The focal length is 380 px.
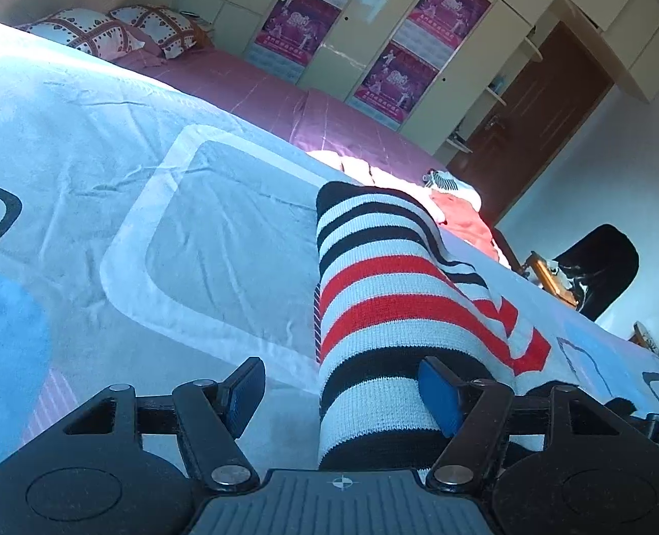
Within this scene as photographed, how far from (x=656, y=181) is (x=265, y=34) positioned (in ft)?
9.710

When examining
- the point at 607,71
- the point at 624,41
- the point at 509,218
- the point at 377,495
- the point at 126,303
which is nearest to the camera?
the point at 377,495

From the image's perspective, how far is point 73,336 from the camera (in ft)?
0.474

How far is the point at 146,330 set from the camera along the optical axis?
0.172m

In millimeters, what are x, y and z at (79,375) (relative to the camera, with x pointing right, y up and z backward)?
(-109, -46, -134)

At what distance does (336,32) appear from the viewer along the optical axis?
2.050 metres

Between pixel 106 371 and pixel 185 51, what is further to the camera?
pixel 185 51

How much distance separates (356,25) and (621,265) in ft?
7.963

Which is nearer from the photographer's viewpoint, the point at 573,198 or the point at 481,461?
the point at 481,461

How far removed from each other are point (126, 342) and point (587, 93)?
149.57 inches

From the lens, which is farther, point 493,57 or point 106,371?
point 493,57

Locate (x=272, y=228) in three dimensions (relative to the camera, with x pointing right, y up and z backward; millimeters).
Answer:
(-44, 30, -290)

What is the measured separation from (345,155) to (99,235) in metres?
1.078

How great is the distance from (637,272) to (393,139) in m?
1.971

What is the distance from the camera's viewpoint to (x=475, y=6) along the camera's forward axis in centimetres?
189.0

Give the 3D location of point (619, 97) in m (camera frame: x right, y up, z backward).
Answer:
(2.615, 1.581, -2.446)

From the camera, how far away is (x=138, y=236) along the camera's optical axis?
20.8cm

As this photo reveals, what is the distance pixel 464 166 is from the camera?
10.354 feet

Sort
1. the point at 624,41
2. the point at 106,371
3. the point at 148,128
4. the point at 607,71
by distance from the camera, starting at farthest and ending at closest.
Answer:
the point at 607,71 → the point at 624,41 → the point at 148,128 → the point at 106,371

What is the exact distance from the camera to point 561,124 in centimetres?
283.7

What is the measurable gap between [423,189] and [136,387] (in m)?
1.441

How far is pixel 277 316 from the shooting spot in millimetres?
231

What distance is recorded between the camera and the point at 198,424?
7.6cm
